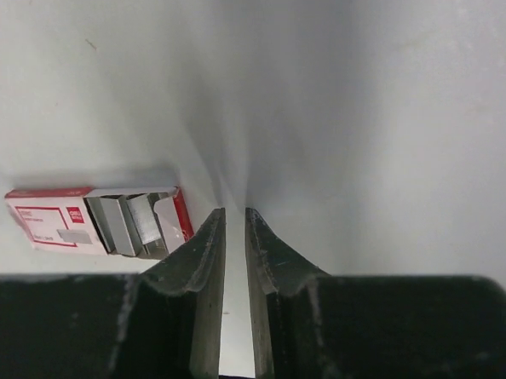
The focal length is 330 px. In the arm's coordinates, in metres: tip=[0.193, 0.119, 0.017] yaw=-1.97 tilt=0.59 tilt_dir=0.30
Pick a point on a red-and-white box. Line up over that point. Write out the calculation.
Red-and-white box: at (56, 219)
Spot straight below the gripper: (240, 207)
Gap right in the image ≈ -0.110 m
Gap up in the image ≈ -0.025 m
Image right, in the arm's axes = (cos(yaw), sin(yaw)) = (cos(-1.97), sin(-1.97)) = (-0.389, -0.921)
Image up, in the arm's axes = (-sin(yaw), cos(yaw)) = (0.921, -0.389)
Move = gap right * image right + gap up * image up = -0.110 * (-0.389, -0.921) + (-0.025) * (0.921, -0.389) = (0.020, 0.111) m
New position = tip + move = (0.193, 0.119) + (0.020, 0.111) = (0.213, 0.230) m
Distance to move = sqrt(0.020^2 + 0.111^2) = 0.113 m
Lined up to begin with (within 0.02 m)? 0.113 >= 0.02, so no
